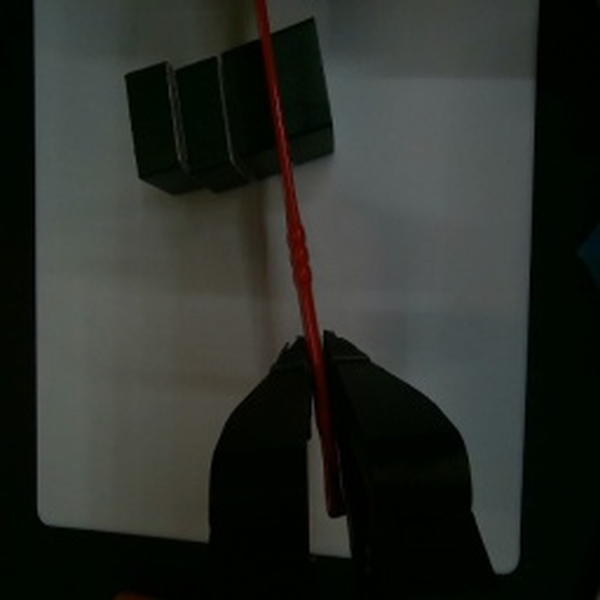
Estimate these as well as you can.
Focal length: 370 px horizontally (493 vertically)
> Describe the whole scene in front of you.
The view is dim and shows a pale, flat surface with rounded corners and dark areas on either side. My two black jaws reach in from the bottom, holding a thin red rod with a twisted section partway along it. Beyond the jaws, a few dark green blocks sit close together in a row, with the rod passing over them.
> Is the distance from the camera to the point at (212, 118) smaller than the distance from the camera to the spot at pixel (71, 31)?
Yes.
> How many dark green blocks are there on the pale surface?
There are three dark green blocks.
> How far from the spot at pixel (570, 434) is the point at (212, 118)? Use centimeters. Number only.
21.2
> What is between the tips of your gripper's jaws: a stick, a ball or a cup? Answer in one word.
Stick
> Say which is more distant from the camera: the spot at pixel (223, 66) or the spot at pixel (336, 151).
spot at pixel (336, 151)
